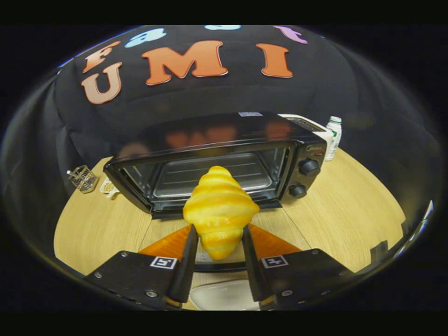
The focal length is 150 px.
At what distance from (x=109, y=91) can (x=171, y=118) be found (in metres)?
0.468

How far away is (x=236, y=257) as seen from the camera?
0.714 ft

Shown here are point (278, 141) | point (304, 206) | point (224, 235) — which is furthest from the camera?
point (304, 206)

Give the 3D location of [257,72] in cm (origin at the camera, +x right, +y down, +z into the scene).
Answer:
(17.1, -55.5, 61.2)

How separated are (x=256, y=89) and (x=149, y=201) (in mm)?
742

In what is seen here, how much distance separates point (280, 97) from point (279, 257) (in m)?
0.843

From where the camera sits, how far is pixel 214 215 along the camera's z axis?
0.125m

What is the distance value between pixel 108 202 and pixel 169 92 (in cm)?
65.7

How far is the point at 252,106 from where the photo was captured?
2.412 ft

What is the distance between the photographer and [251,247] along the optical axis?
0.093 meters

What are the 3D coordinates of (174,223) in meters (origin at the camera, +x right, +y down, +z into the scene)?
(-0.110, 0.142, 0.307)

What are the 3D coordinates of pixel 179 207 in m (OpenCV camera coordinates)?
(-0.096, 0.097, 0.309)

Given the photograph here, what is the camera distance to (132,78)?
0.573 m

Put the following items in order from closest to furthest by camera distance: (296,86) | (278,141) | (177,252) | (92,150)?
(177,252)
(278,141)
(296,86)
(92,150)

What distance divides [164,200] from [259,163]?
243 millimetres

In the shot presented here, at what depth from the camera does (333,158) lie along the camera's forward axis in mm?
535

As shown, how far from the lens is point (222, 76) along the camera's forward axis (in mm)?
631

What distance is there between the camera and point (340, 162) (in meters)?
0.501

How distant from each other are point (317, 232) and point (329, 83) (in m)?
0.923

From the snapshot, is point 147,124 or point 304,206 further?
point 147,124

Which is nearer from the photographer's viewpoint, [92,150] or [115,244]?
[115,244]

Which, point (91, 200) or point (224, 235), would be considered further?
point (91, 200)

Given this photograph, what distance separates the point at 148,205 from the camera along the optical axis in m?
0.291
